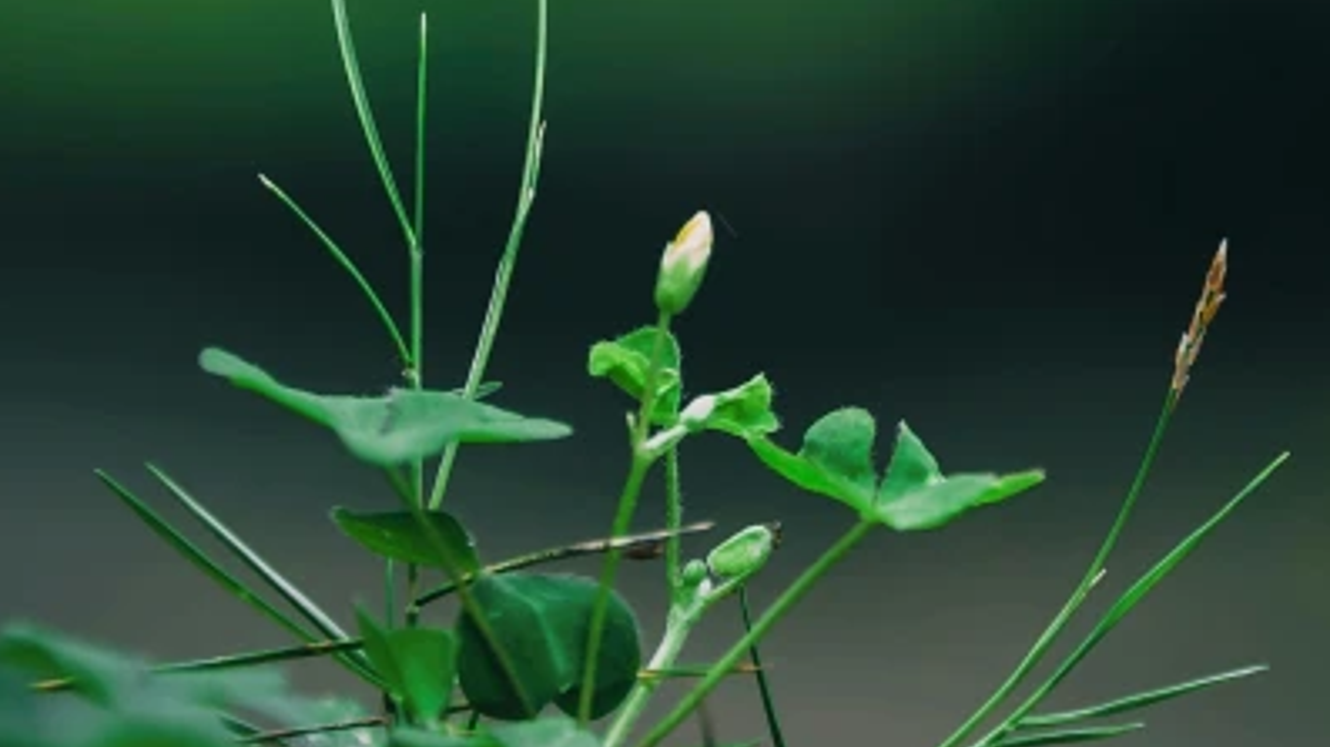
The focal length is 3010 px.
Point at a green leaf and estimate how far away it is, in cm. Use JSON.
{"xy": [390, 417], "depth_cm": 18.5}
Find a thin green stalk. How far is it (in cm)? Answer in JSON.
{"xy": [537, 85], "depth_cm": 22.0}
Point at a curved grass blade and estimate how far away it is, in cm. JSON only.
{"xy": [350, 45], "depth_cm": 21.9}
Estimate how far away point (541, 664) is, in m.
0.195
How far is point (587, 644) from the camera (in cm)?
19.5
